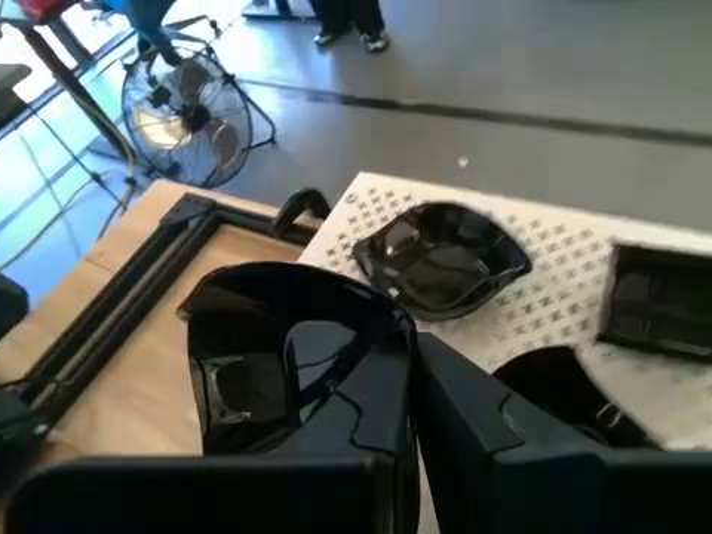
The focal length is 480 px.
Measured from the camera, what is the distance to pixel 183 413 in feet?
1.61

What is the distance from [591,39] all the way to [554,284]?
2.31 metres

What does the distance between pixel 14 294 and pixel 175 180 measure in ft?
6.96

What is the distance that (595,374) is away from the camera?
0.25m

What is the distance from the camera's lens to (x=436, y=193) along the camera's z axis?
1.190 feet

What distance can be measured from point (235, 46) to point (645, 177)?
258.5 cm

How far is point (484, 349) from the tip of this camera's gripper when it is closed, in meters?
0.18

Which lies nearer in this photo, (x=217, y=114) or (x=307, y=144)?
(x=217, y=114)

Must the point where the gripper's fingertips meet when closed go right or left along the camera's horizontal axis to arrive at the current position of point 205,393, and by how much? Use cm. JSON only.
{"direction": "left", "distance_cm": 5.6}

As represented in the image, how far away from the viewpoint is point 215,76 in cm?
208.4

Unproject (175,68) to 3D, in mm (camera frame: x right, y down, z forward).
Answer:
(-722, -795, 1939)

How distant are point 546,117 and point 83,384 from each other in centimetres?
187.1

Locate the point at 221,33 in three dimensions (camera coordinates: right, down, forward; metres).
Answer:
(-0.918, -1.601, 3.302)

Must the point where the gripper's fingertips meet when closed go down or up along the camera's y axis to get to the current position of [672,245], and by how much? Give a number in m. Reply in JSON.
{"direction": "up", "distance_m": 0.032}

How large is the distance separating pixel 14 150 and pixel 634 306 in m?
3.60

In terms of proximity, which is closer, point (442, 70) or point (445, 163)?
point (445, 163)

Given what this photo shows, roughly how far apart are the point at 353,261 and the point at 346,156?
1.83 metres

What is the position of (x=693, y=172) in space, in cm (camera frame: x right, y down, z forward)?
(110.3, -30.8, 152.5)

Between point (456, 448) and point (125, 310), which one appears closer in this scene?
point (456, 448)

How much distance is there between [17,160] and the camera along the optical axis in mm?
2919

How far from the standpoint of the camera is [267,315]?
0.413 ft

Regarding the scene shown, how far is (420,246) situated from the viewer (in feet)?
1.01

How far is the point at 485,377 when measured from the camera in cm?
7.9

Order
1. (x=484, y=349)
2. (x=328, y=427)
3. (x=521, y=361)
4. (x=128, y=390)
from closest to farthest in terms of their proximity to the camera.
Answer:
(x=328, y=427) < (x=521, y=361) < (x=484, y=349) < (x=128, y=390)

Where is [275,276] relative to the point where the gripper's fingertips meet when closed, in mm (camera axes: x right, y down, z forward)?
(-34, -16, 15)

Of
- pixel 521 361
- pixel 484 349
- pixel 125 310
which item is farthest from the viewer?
pixel 125 310

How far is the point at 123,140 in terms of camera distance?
2.43 metres
